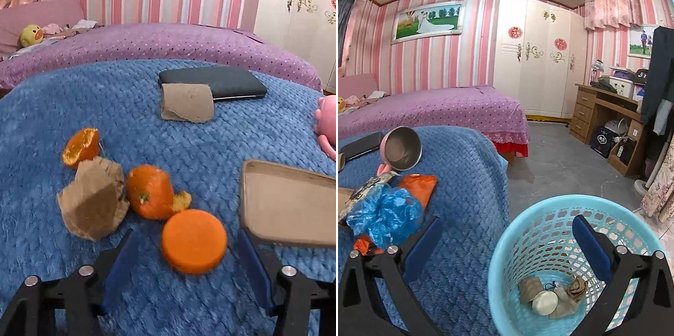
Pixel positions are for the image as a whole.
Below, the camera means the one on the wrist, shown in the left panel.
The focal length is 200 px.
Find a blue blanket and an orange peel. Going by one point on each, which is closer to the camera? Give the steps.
Blue blanket: pixel (26, 258), depth: about 9.6 cm
Orange peel: pixel (152, 192), depth: about 12.3 cm
Depths: 9.6 < 12.3
Closer to the camera: blue blanket
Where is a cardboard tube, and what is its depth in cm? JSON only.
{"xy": [187, 107], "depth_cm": 20.2}
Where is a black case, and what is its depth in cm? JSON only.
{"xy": [219, 83], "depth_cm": 25.7}
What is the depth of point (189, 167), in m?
0.165
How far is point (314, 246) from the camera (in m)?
0.120
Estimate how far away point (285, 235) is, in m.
0.126
